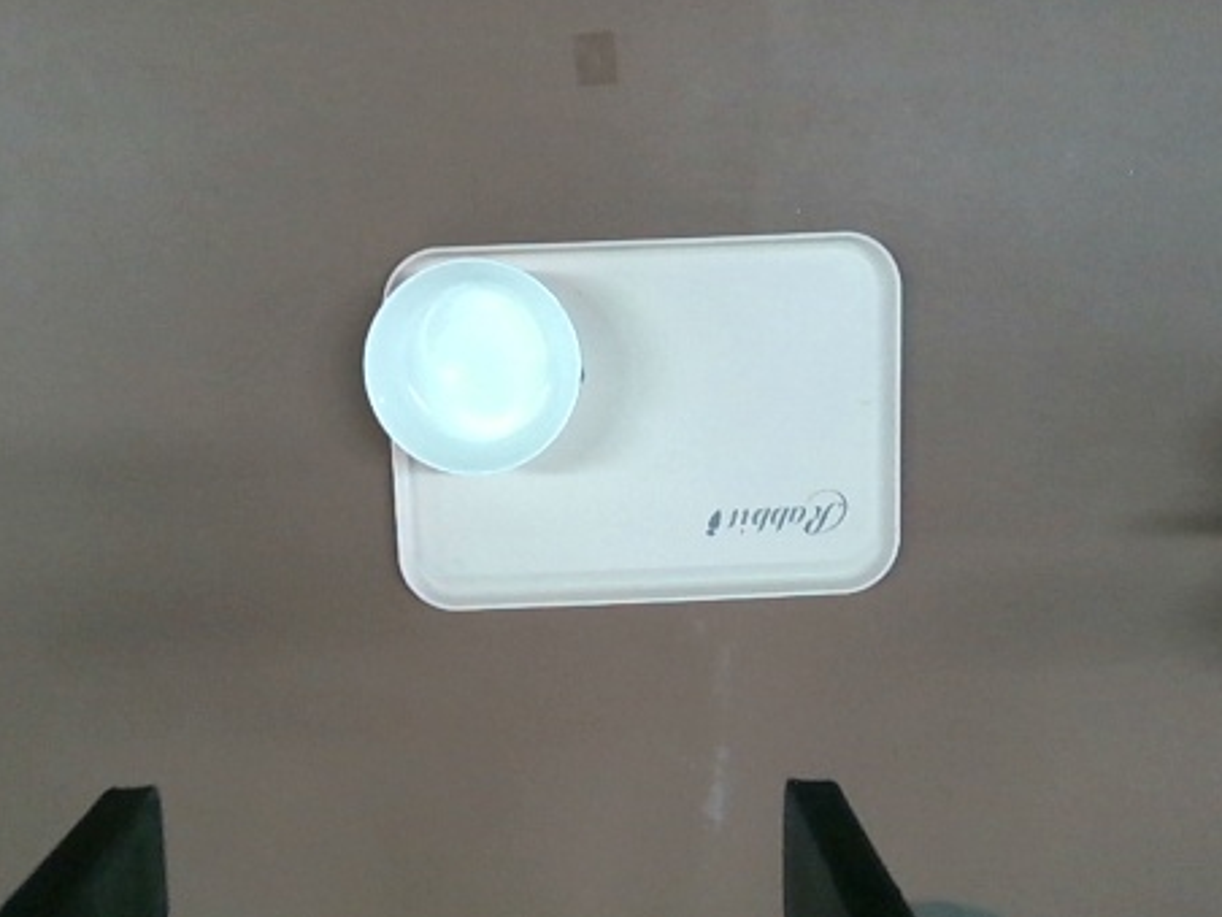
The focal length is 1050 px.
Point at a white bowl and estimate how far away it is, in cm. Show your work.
Pixel: (471, 366)
Edge pixels: (473, 258), (473, 472)
Apparent size = 472 − 258 = 214 px
Real size ≈ 12.1 cm
Distance = focal length × real size / apparent size = 1050 × 12.1 / 214 = 59.4 cm
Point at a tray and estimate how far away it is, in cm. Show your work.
Pixel: (725, 463)
Edge pixels: (640, 240), (654, 603)
Apparent size = √((654 − 640)² + (603 − 240)²) = 363 px
Real size ≈ 22.1 cm
Distance = focal length × real size / apparent size = 1050 × 22.1 / 363 = 63.9 cm
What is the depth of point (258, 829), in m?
0.669
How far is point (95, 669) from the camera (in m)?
0.654
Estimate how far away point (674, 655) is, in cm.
65.5
